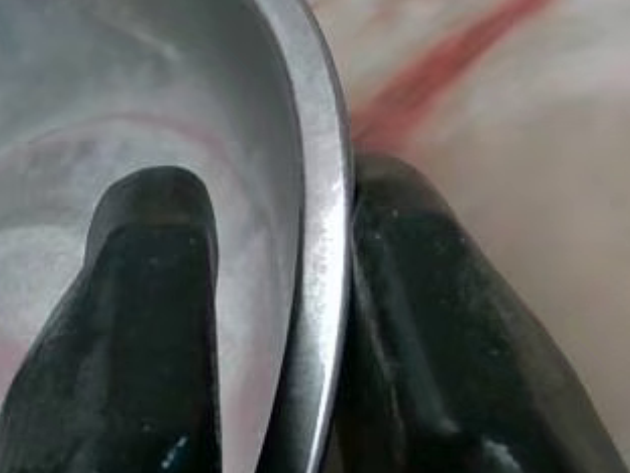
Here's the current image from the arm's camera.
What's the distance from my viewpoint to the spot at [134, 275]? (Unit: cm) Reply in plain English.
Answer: Seen from the camera, the spot at [134, 275] lies at a depth of 7.2 centimeters.
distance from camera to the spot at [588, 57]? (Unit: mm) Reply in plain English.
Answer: Looking through the camera, the spot at [588, 57] is about 151 millimeters away.
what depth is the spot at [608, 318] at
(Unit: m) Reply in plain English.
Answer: The spot at [608, 318] is at a depth of 0.119 meters.
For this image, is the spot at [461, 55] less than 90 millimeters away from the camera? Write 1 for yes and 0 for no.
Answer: 0
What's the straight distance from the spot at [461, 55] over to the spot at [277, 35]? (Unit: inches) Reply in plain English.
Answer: The real-world distance between the spot at [461, 55] and the spot at [277, 35] is approximately 2.4 inches.
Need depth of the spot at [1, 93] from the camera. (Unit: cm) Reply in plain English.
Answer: In camera coordinates, the spot at [1, 93] has a depth of 18.8 centimeters.
